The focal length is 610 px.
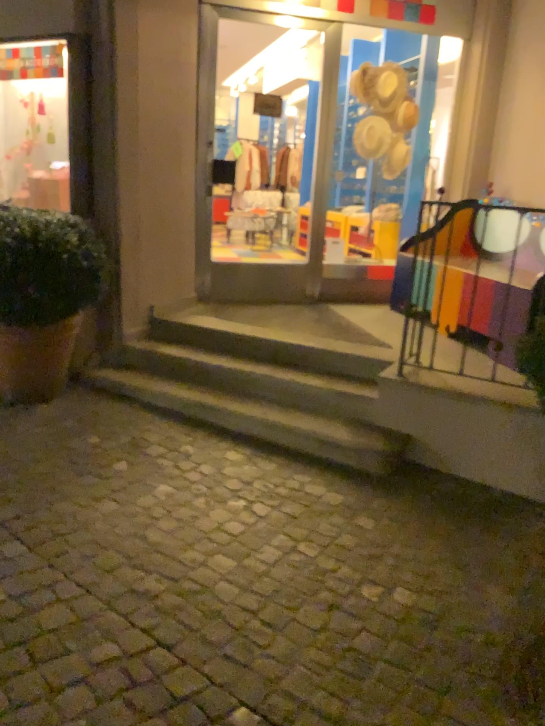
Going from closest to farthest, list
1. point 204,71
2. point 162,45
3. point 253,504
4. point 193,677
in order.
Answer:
point 193,677 → point 253,504 → point 162,45 → point 204,71

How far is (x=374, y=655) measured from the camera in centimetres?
181

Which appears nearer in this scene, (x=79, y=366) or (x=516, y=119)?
(x=79, y=366)

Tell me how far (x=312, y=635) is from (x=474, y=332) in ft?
6.67

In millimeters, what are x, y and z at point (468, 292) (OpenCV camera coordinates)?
(1206, -385, 3723)

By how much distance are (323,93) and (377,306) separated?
1.69 metres

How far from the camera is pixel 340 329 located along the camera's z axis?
405 cm

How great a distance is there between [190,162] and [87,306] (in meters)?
1.32

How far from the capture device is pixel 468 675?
70.3 inches

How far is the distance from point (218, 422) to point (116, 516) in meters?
0.95

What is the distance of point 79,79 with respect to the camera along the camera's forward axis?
3.47 metres

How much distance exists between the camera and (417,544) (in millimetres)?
2381

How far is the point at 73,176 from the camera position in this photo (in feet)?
11.8

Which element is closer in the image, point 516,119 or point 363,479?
point 363,479

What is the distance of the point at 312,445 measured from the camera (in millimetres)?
3014

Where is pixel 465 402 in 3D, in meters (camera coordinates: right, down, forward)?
(0.92, 0.23, 2.87)

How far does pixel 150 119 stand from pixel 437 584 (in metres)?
3.06

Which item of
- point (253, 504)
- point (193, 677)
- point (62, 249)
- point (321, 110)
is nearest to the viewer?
point (193, 677)

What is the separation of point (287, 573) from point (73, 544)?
772 mm

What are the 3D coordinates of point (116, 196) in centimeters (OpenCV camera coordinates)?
(-91, -93, 356)

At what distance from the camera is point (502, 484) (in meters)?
2.86

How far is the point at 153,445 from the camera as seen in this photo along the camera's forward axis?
3.00 m

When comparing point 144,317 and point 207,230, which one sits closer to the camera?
point 144,317
